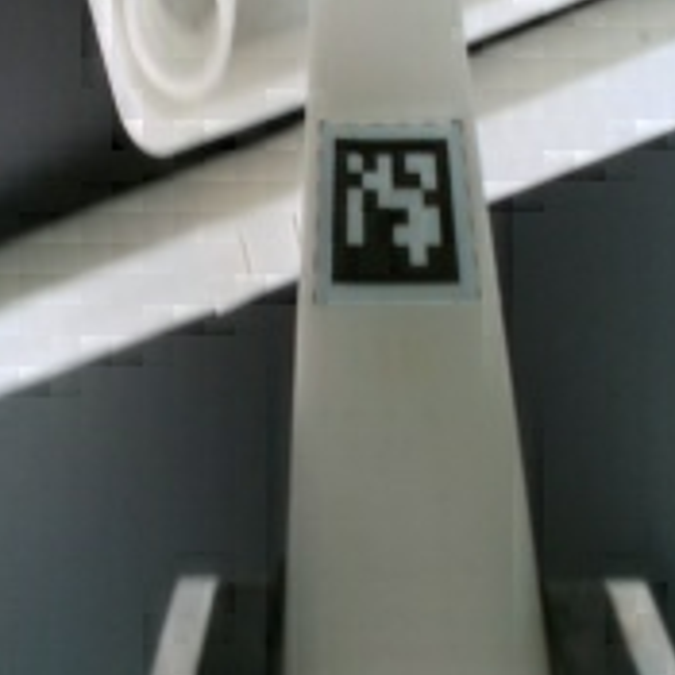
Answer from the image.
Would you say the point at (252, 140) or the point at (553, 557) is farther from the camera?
The point at (553, 557).
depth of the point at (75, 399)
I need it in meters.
~0.287 m.
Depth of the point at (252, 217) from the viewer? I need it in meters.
~0.223 m.
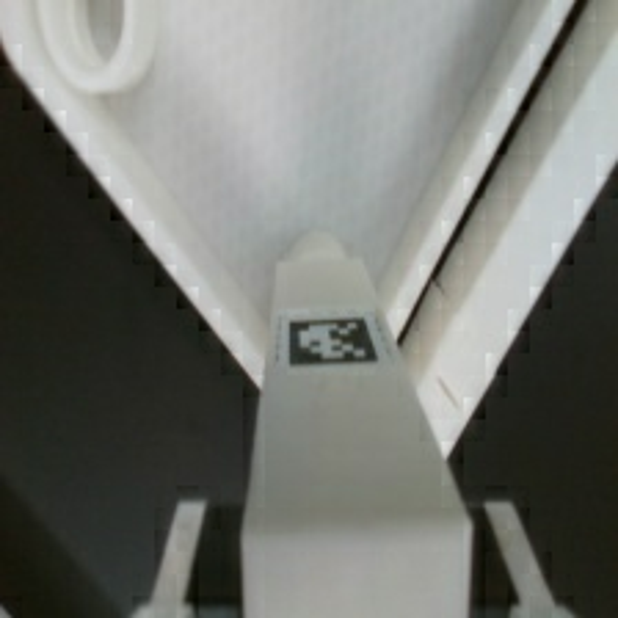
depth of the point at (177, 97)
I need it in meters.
~0.179 m.
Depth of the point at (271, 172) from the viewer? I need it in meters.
~0.185 m.
